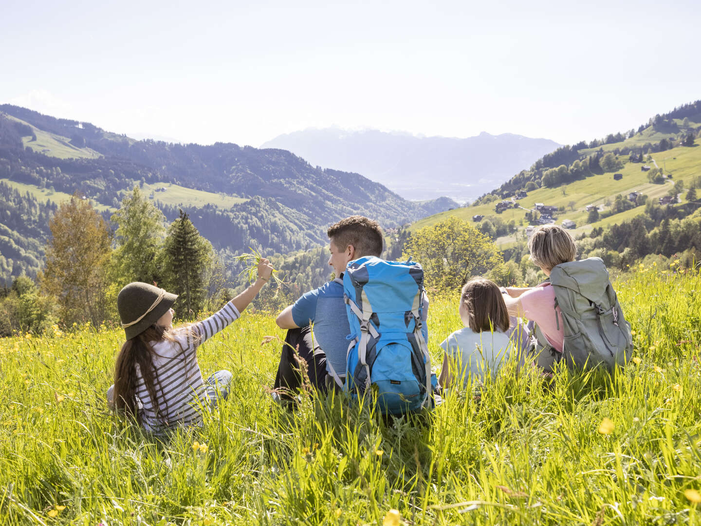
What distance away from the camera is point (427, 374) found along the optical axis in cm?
290

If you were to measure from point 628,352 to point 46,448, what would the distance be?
4460mm

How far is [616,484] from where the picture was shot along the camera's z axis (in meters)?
1.73

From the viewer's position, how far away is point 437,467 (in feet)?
7.04

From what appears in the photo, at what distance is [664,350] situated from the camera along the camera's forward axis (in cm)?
378

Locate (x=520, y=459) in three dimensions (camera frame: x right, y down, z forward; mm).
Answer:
(851, 982, 2010)

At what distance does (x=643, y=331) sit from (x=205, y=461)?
4.30m

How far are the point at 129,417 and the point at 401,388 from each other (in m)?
2.23

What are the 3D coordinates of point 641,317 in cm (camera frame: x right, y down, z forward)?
(335, 62, 462)

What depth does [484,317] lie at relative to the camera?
3.83m

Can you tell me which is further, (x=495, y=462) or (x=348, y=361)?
(x=348, y=361)

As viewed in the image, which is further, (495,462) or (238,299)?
(238,299)

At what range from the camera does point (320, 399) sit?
8.31 ft

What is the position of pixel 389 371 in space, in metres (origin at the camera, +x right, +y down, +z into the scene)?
(0.27, 0.76, 2.81)

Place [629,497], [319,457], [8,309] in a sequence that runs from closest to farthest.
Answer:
[629,497] < [319,457] < [8,309]

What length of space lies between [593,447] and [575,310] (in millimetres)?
1839

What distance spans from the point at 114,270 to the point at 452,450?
43.6 metres

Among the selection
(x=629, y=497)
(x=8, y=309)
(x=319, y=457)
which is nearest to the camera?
(x=629, y=497)

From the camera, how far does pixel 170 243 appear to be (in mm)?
38406

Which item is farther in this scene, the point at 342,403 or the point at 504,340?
the point at 504,340

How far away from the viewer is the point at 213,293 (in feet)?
137

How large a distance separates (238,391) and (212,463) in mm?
1074

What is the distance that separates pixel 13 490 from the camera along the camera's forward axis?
2242mm
